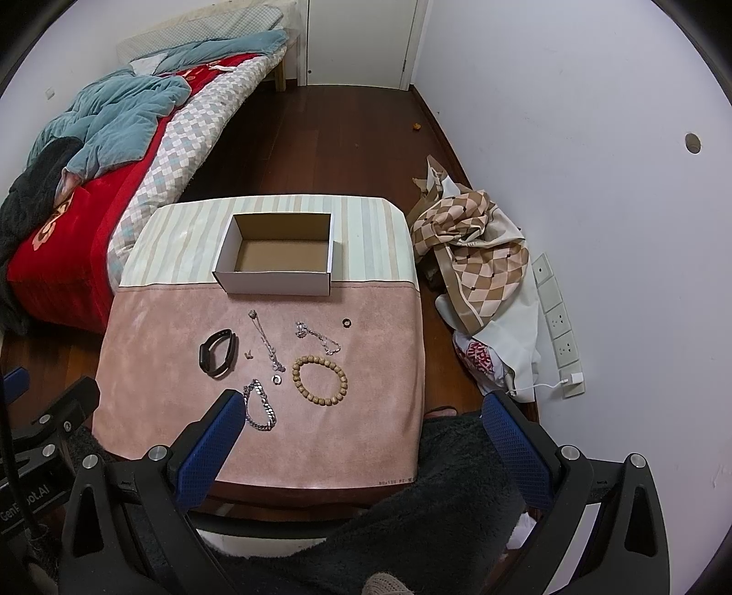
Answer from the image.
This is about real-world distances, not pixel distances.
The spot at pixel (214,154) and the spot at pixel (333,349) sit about 150 centimeters from each other.
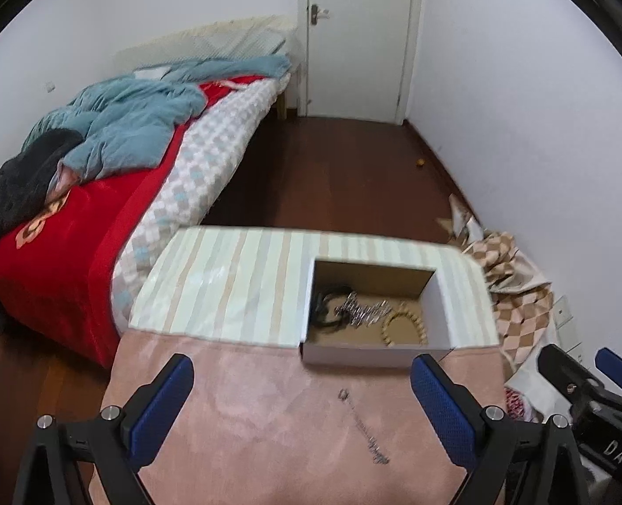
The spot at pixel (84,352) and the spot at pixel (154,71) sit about 213 centimeters from each other.
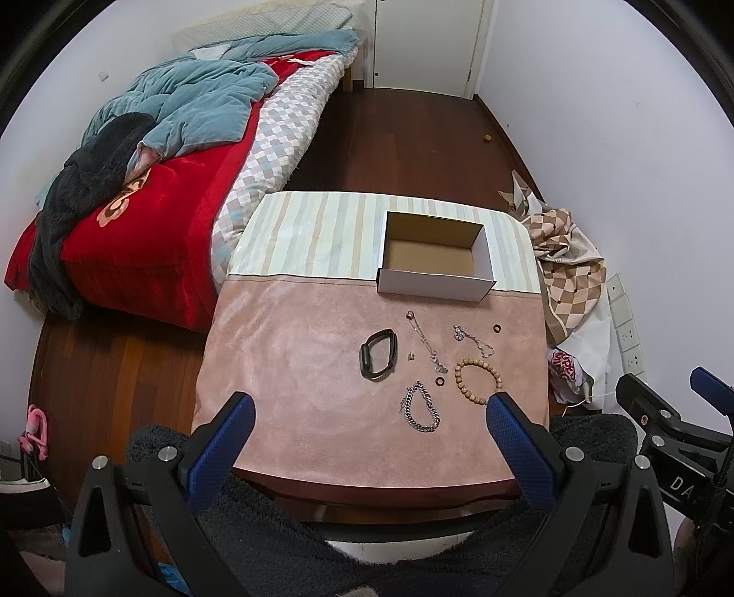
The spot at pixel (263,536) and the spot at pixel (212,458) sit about 31 centimeters from each other.
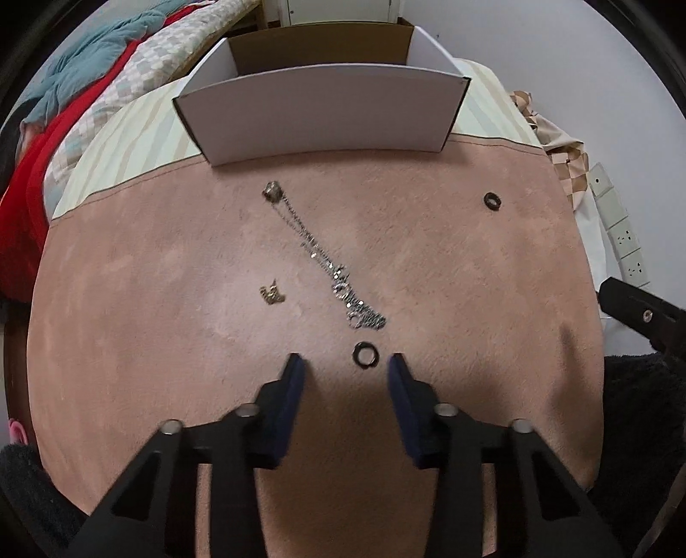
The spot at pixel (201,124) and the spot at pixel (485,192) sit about 20 centimeters from each other.
